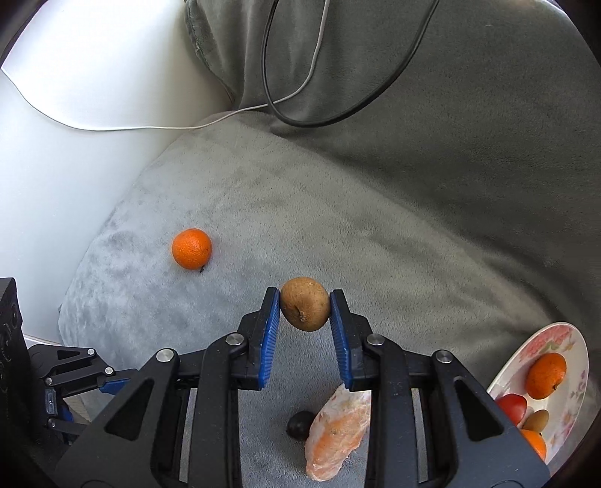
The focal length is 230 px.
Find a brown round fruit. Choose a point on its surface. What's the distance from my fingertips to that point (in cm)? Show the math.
Where the fingertips would meet: at (303, 300), depth ≈ 12.9 cm
Brown round fruit: at (303, 298), depth ≈ 11.1 cm
Ahead = object depth − fingertip depth = 11.1 − 12.9 = -1.8 cm
Right of the fingertips ≈ 0.0 cm
Down from the fingertips ≈ -0.6 cm
Straight-line distance = √(ahead² + right² + down²) = √((-1.8)² + 0.0² + (-0.6)²) = 1.9 cm
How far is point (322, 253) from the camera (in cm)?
18.0
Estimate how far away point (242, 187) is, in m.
0.22
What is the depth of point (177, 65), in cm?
21.8
